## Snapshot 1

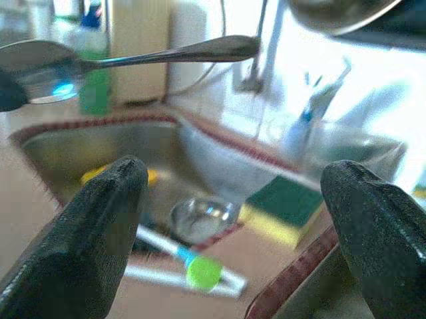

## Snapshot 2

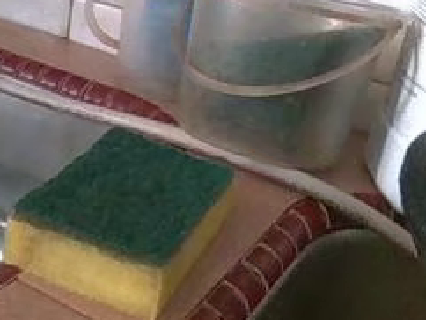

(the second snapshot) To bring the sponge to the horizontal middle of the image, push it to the right.
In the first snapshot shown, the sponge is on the right.
